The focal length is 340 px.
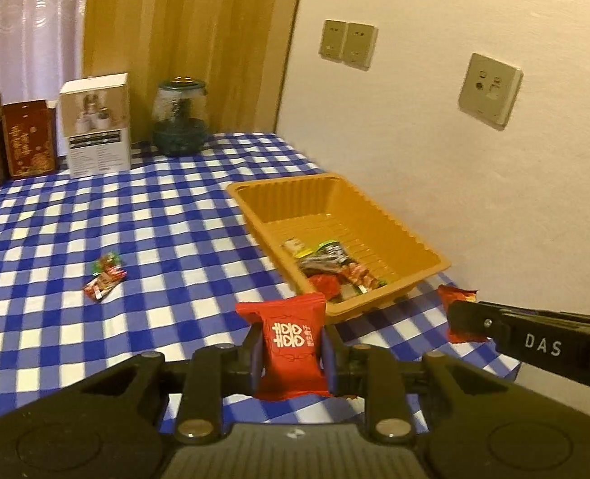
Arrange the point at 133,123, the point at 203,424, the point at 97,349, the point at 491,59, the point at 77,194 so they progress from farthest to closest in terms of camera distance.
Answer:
the point at 133,123
the point at 77,194
the point at 491,59
the point at 97,349
the point at 203,424

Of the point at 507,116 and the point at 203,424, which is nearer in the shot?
the point at 203,424

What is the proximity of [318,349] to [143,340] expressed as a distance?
0.261 metres

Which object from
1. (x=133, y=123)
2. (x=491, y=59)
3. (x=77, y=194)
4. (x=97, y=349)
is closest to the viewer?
(x=97, y=349)

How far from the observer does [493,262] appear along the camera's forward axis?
1.408 ft

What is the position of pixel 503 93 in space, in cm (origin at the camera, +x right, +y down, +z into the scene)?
(27.9, -19.8, 36.0)

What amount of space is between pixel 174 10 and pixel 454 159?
653 millimetres

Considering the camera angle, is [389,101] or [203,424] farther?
[389,101]

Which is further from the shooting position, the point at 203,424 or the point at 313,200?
the point at 313,200

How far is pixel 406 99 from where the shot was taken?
0.518 m

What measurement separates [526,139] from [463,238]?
183 millimetres

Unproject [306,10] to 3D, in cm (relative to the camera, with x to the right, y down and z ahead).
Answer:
(2.8, -56.7, 69.7)

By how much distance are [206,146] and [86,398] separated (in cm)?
76.7

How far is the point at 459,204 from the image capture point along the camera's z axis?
469mm

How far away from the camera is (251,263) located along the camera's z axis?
18.17 inches

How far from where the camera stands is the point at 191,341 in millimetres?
339

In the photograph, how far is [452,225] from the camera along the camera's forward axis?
19.15 inches

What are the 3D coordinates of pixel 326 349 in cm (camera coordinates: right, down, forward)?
(1.2, 4.2, 12.5)

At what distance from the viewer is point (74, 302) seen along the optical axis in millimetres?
345

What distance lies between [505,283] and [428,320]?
132 millimetres

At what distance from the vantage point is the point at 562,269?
33.2 centimetres

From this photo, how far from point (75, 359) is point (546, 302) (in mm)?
577

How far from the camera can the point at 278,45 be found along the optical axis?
0.766 m
